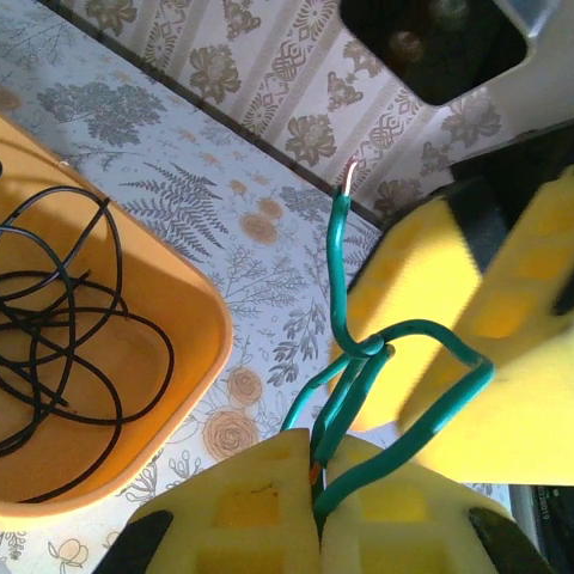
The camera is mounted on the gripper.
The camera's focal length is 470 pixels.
The approach depth from the fingertips to the orange bin at [195, 340] is about 0.183 meters.
Relative to my fingers, the orange bin at [195, 340] is on my left.
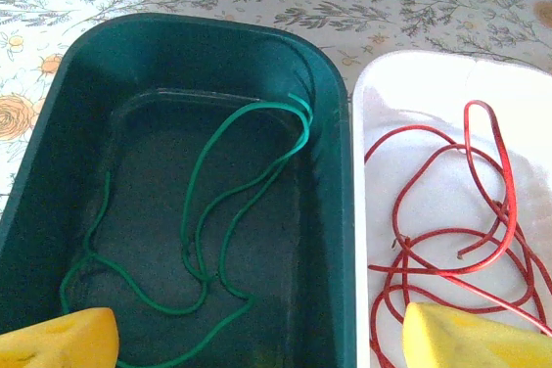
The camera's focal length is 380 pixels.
The approach depth from the fingertips to the white bin at [426, 78] is about 0.193 meters.
Relative to my fingers, the white bin at [426, 78] is on my right.
